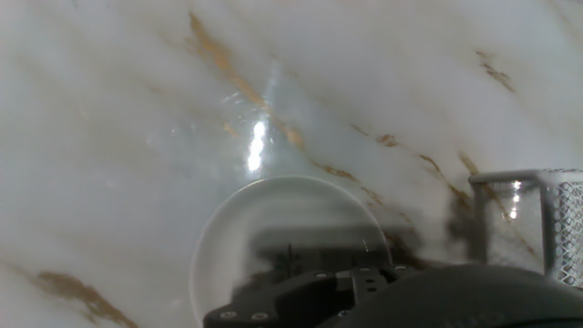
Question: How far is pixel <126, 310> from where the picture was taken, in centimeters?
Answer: 21.6 cm.

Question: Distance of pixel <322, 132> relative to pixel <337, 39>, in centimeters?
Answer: 5.4 cm.

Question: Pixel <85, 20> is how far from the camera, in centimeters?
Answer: 22.2 cm.

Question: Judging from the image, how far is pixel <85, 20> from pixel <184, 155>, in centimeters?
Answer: 9.0 cm.

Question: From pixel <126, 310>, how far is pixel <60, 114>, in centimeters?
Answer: 10.9 cm.

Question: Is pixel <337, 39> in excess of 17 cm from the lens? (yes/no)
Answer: Yes.

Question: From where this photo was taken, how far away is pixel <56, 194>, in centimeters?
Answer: 21.6 cm.

